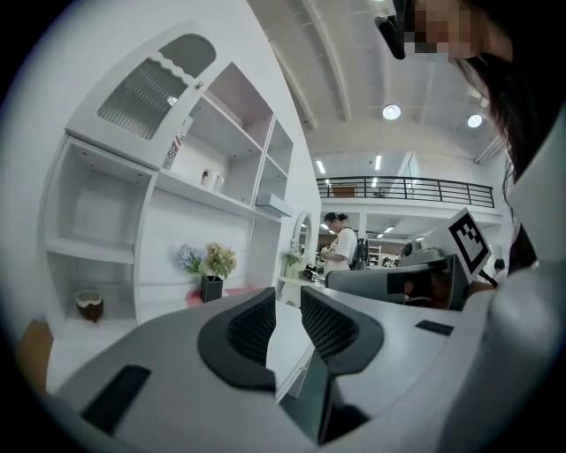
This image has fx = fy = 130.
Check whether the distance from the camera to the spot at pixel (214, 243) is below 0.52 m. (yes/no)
No

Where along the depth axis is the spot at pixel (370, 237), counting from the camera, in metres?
5.574 m

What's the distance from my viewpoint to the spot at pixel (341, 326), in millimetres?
63 mm

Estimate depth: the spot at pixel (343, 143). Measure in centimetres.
462.9 cm

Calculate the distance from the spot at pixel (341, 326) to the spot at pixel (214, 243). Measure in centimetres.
77.0 cm

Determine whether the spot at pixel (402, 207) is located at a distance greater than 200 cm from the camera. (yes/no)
Yes

